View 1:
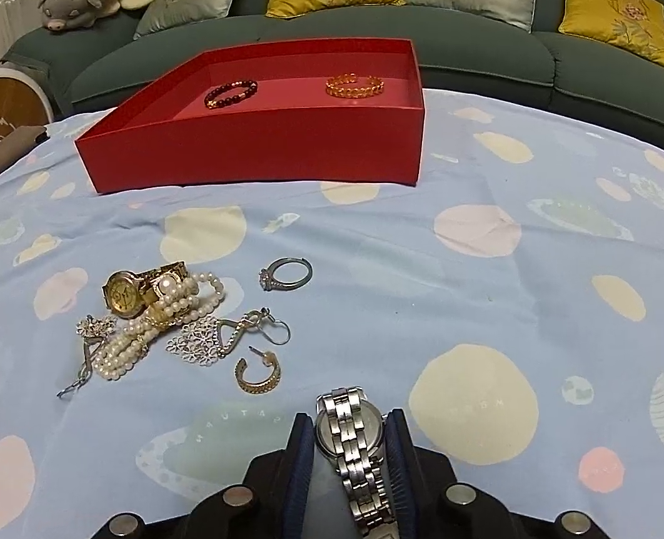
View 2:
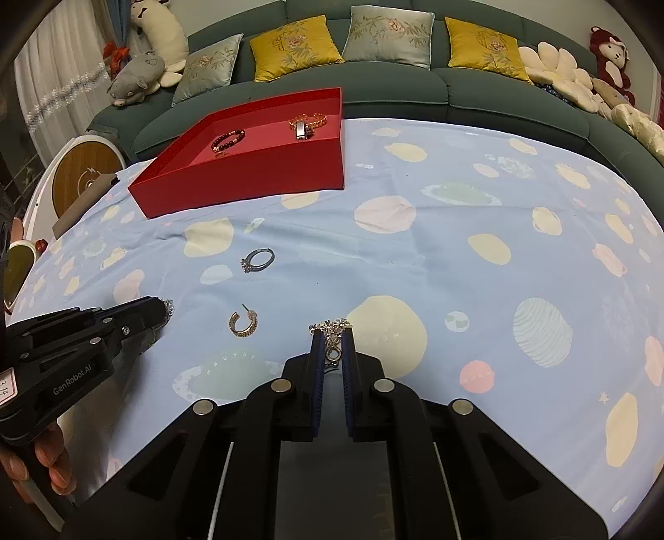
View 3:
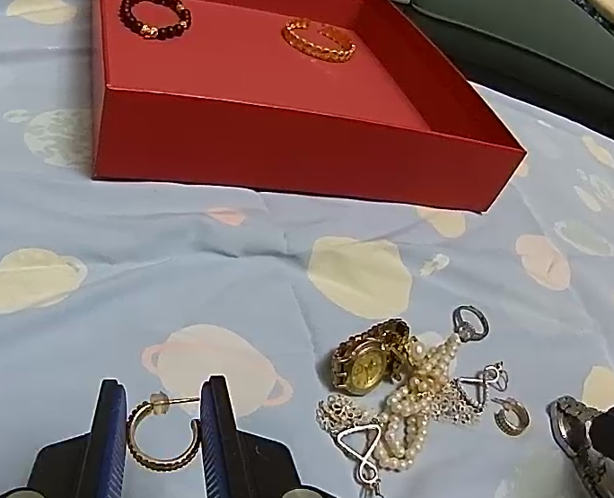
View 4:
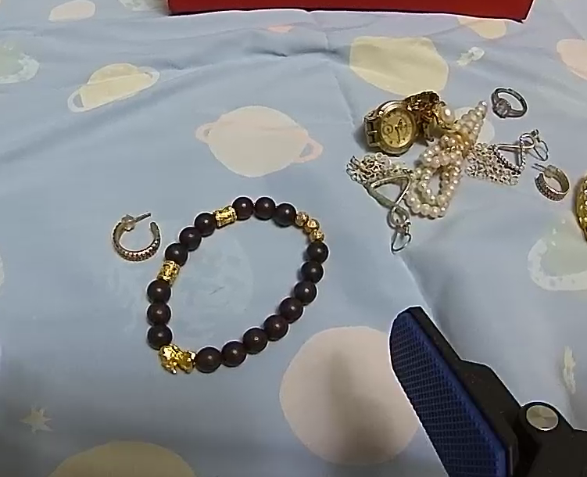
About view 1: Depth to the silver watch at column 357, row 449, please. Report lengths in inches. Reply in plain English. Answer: Roughly 4.4 inches from the viewpoint.
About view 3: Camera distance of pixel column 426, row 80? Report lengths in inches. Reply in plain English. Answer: The camera is 15.5 inches from pixel column 426, row 80.
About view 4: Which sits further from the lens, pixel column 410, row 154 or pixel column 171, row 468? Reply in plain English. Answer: Pixel column 410, row 154 is deeper.
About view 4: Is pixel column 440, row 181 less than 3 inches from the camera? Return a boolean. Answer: false
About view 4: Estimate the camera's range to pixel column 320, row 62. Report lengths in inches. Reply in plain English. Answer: 9.1 inches or so.
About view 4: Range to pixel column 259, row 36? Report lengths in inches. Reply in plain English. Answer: About 9.2 inches from the camera.
